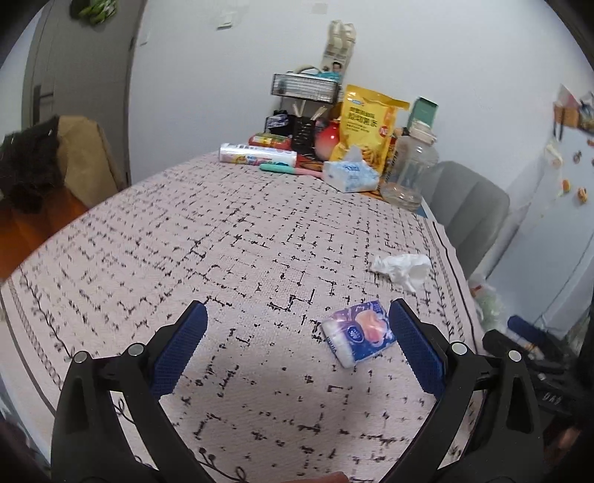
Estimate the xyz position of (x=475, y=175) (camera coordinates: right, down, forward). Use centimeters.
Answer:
(72.7, -25.6, 69.5)

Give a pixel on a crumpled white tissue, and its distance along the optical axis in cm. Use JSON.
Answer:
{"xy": [403, 268], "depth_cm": 27.2}

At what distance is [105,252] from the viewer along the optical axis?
23.0 centimetres

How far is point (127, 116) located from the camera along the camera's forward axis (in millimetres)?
1163

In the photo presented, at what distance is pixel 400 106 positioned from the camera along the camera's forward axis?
55.8 centimetres

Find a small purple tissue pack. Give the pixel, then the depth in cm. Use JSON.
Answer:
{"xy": [358, 334], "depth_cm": 20.0}

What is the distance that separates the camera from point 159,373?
0.06 meters

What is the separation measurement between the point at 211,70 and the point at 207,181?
929mm

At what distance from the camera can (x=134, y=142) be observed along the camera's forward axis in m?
1.27

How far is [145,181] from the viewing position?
40.6 centimetres

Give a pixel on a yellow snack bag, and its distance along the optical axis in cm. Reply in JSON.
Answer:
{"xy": [368, 118], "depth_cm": 61.7}

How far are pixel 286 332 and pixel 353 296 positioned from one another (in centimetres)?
9.9

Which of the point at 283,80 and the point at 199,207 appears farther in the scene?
the point at 283,80

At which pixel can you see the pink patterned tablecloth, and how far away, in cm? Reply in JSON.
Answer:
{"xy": [223, 241], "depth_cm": 30.3}

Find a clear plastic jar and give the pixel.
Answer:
[408,170]

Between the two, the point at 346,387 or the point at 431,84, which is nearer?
the point at 346,387

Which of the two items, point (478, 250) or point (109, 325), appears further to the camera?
point (478, 250)

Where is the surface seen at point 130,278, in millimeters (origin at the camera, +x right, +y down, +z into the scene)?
(-193, 47, 212)

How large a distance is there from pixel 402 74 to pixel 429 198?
555 millimetres

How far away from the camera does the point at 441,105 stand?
2.346ft

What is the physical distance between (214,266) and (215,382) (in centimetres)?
14.3

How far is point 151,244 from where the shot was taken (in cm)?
26.6

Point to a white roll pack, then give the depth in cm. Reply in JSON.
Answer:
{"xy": [256, 154], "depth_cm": 54.8}
